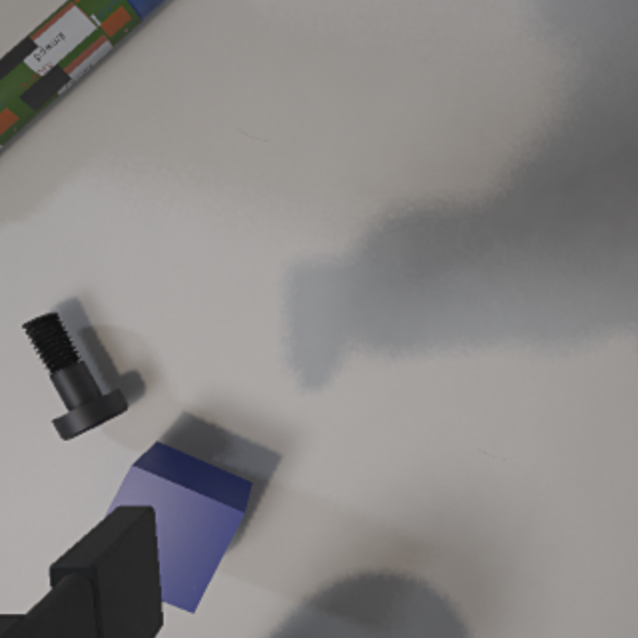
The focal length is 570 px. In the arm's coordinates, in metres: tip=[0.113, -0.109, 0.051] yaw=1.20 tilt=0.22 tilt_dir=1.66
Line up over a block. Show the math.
Block: pixel (186, 517)
Where the gripper would land: (359, 438)
Error right in the image ≈ -0.060 m
Error up in the image ≈ -0.015 m
Image right, in the arm's axes = (cos(yaw), sin(yaw)) = (cos(1.20), sin(1.20)) = (0.362, 0.932)
Image up, in the arm's axes = (-sin(yaw), cos(yaw)) = (-0.932, 0.362)
Move = error right × image right + error up × image up = -0.060 × (0.362, 0.932) + (-0.015) × (-0.932, 0.362) = (-0.008, -0.061) m
Target = tip + move = (0.113, -0.109) + (-0.008, -0.061) = (0.105, -0.170) m
Distance to move = √((-0.008)² + (-0.061)²) = 0.062 m
Lined up before the move (within 0.02 m)? 0.062 ≥ 0.02, so no
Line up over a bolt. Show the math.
Bolt: pixel (72, 379)
Where the gripper would land: (359, 438)
Error right in the image ≈ -0.097 m
Error up in the image ≈ 0.030 m
Image right, in the arm's axes = (cos(yaw), sin(yaw)) = (cos(1.20), sin(1.20)) = (0.362, 0.932)
Image up, in the arm's axes = (-sin(yaw), cos(yaw)) = (-0.932, 0.362)
Move = error right × image right + error up × image up = -0.097 × (0.362, 0.932) + 0.030 × (-0.932, 0.362) = (-0.063, -0.080) m
Target = tip + move = (0.113, -0.109) + (-0.063, -0.080) = (0.050, -0.189) m
Distance to move = √((-0.063)² + (-0.080)²) = 0.102 m
Lined up before the move (within 0.02 m)? 0.102 ≥ 0.02, so no
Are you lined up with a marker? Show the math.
Marker: pixel (4, 98)
Where the gripper would land: (359, 438)
Error right in the image ≈ -0.115 m
Error up in the image ≈ 0.123 m
Image right, in the arm's axes = (cos(yaw), sin(yaw)) = (cos(1.20), sin(1.20)) = (0.362, 0.932)
Image up, in the arm's axes = (-sin(yaw), cos(yaw)) = (-0.932, 0.362)
Move = error right × image right + error up × image up = -0.115 × (0.362, 0.932) + 0.123 × (-0.932, 0.362) = (-0.156, -0.063) m
Target = tip + move = (0.113, -0.109) + (-0.156, -0.063) = (-0.043, -0.172) m
Distance to move = √((-0.156)² + (-0.063)²) = 0.168 m
Lined up (within 0.02 m)? 0.168 ≥ 0.02, so no
